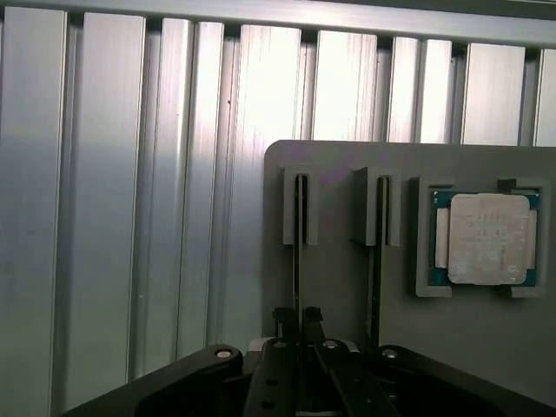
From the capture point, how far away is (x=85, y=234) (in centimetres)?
17.4

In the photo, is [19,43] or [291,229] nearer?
[291,229]

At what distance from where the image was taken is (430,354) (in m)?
0.173

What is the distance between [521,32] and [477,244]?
0.118 m

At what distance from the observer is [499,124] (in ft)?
0.586

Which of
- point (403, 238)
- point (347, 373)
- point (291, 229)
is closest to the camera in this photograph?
point (347, 373)

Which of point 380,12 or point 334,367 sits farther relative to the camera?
point 380,12

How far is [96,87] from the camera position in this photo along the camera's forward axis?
0.173 metres

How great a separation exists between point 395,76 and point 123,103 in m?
0.141

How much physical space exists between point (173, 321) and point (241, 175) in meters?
0.083

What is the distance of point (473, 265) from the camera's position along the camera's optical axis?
15.9cm

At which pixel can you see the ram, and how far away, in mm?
[300,252], 147 mm

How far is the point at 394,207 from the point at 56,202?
0.542 feet

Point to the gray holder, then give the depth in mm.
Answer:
(334, 278), 172 mm

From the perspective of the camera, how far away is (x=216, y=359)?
0.315 feet

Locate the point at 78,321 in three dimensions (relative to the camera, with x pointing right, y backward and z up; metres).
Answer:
(-0.102, -0.174, -0.056)

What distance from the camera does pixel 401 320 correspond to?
0.172 meters

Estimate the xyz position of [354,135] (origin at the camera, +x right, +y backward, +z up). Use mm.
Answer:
(40, -177, 40)

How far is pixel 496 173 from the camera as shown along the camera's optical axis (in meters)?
0.173
